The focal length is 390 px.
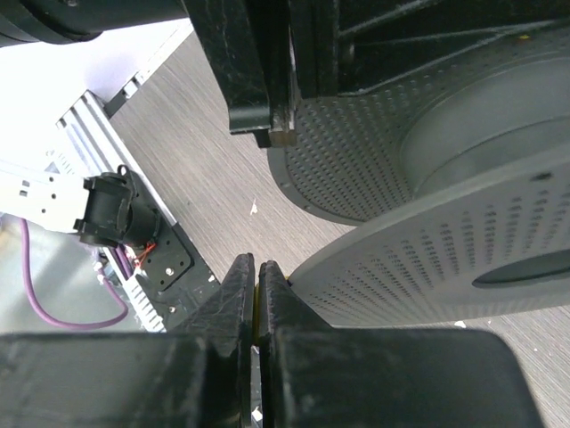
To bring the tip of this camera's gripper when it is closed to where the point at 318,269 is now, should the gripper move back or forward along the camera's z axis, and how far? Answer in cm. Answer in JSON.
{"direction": "back", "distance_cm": 3.9}

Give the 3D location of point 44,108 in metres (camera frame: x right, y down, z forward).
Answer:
(-0.430, -0.189, 0.667)

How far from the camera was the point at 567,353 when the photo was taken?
0.375m

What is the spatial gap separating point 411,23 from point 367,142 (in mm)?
55

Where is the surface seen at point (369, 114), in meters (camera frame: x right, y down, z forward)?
(0.030, -0.035, 0.139)

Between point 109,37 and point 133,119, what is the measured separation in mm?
149

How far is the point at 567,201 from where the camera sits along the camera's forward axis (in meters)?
0.089

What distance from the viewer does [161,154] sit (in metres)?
0.599

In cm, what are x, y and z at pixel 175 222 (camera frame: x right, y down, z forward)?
(-16.3, 1.3, 56.2)

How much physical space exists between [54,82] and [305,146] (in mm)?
670

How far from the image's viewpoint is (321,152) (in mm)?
154

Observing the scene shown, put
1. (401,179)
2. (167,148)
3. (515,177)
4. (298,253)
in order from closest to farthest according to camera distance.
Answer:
(515,177) → (401,179) → (298,253) → (167,148)

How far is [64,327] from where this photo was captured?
591mm

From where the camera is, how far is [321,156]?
157 mm

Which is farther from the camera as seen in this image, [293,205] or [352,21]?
[293,205]

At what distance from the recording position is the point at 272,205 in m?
0.515

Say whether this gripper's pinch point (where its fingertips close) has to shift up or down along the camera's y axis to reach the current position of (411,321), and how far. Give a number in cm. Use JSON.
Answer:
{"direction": "down", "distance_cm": 2.8}

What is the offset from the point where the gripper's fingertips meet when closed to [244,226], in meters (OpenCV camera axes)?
(-0.045, -0.002, 0.373)

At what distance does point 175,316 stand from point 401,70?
489 mm

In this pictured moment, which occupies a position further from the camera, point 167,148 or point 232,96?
point 167,148

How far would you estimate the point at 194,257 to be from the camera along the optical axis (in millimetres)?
536

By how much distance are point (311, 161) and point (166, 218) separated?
0.447 m

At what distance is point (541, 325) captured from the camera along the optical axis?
0.387 metres

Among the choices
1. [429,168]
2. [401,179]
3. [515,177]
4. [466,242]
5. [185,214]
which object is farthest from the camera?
[185,214]

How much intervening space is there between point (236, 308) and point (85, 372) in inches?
2.36

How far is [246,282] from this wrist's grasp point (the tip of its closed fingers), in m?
0.037

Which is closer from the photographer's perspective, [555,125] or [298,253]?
[555,125]
